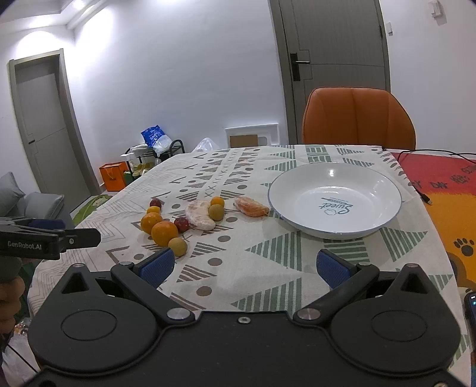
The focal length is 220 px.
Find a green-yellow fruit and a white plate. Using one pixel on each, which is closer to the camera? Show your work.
Green-yellow fruit: at (177, 245), depth ~ 28.6 cm
White plate: at (333, 200), depth ~ 34.2 cm
Compare the depths: 28.6 < 34.2
Answer: green-yellow fruit
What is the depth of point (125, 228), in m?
0.367
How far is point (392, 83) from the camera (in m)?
1.267
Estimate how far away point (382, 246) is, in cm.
24.1
